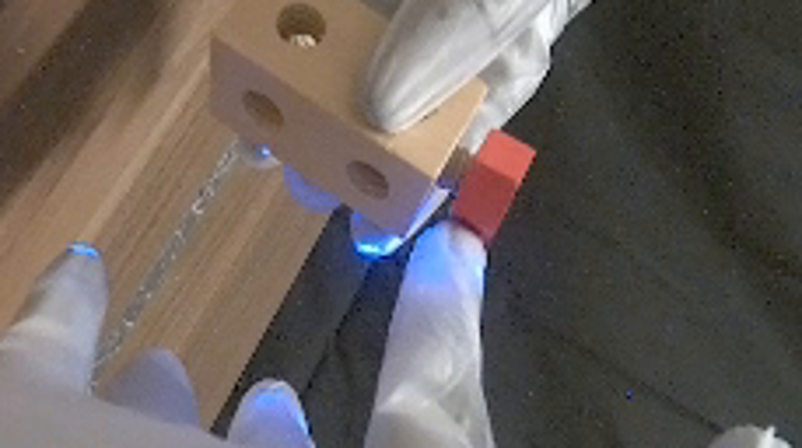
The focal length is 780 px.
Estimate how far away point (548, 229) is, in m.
0.715
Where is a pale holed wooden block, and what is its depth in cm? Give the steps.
Position in the image: (299, 33)
Edge pixels: (226, 19), (447, 167)
Apparent size = sqrt((447 - 226)^2 + (167 - 19)^2) = 266 px
True size ≈ 6.3 cm
Depth = focal length * true size / apparent size = 780 * 6.3 / 266 = 18.5 cm
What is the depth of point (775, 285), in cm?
71.2
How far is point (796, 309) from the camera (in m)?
0.707
